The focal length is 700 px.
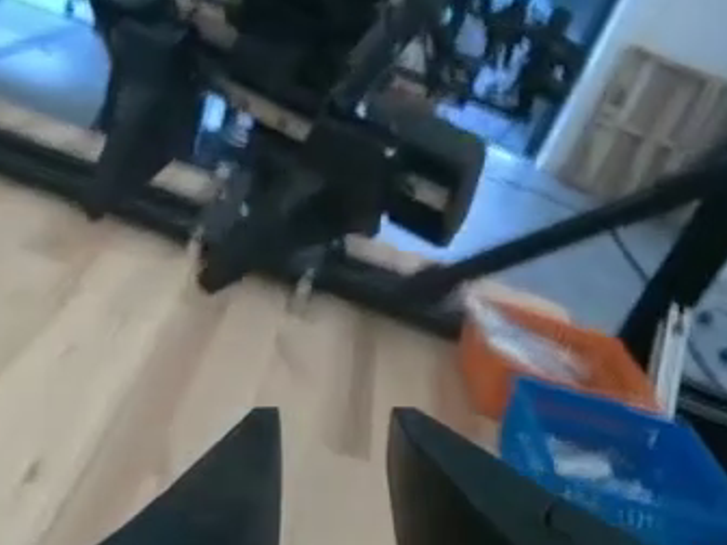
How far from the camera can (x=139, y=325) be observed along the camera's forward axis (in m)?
0.515

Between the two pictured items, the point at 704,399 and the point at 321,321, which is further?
the point at 704,399

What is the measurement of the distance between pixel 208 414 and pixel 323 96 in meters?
0.256

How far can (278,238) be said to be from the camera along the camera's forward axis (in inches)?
10.58

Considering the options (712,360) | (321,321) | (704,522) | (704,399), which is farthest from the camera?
(712,360)

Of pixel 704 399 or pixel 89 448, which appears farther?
pixel 704 399

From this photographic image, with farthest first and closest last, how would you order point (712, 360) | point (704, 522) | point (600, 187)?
point (600, 187)
point (712, 360)
point (704, 522)

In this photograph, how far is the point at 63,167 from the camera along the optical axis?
2.198 feet

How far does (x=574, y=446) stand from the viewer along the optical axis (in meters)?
0.567

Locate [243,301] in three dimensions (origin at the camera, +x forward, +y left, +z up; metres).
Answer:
(0.603, 0.105, -0.026)

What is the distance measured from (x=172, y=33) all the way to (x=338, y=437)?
300 mm

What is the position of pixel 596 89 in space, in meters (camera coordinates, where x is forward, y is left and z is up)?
(4.784, -1.474, 1.166)

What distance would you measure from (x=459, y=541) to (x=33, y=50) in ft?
13.311

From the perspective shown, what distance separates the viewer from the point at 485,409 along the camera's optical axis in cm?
58.3

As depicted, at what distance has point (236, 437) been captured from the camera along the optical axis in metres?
0.090

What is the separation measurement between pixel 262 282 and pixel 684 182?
370mm

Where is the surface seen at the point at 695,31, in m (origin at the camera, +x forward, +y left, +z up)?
(4.529, -1.965, 1.433)

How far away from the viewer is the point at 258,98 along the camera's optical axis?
29.1cm

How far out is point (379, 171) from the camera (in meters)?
0.263

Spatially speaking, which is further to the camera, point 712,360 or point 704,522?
point 712,360

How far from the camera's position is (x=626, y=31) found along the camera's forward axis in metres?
4.564

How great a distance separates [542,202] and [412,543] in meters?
4.717

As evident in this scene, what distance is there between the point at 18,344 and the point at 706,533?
47.4 cm
